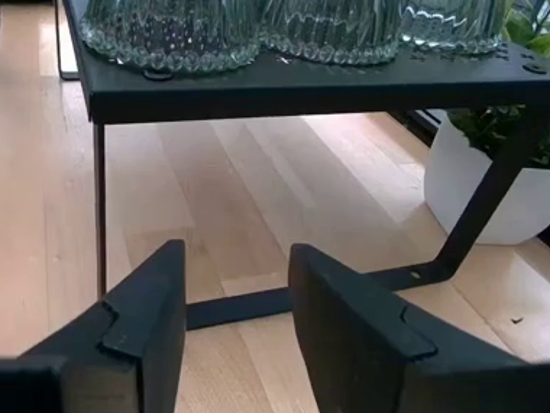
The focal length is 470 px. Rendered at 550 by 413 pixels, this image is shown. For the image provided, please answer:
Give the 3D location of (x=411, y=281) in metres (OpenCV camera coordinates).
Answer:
(0.080, 0.045, 0.298)

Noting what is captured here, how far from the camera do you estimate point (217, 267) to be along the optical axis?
0.908 feet

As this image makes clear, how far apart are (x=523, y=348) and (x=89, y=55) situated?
267mm

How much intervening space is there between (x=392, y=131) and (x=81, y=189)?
0.295 m

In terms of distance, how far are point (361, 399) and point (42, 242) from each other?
0.781 feet

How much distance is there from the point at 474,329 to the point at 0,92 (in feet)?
1.328

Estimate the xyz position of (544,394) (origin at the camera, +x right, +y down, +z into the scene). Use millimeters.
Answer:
(21, 15, 42)

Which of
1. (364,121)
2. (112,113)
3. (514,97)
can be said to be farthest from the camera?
(364,121)

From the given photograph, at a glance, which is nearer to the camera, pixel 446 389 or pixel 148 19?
pixel 446 389

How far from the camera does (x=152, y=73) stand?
15.0cm

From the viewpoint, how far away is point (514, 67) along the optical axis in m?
0.222

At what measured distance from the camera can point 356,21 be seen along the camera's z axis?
0.608ft

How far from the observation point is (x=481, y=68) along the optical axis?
0.213m

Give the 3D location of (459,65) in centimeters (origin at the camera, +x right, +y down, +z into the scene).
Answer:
(7.7, -6.0, 21.1)

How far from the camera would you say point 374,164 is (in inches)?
16.05

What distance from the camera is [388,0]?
190 mm

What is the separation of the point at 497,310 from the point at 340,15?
0.204 metres

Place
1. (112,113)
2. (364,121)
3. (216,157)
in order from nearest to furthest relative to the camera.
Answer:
(112,113) → (216,157) → (364,121)

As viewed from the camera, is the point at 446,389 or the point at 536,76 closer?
the point at 446,389

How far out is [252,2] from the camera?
0.171m

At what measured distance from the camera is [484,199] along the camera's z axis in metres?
0.268

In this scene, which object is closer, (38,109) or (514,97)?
(514,97)

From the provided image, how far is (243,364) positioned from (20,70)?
0.367 metres
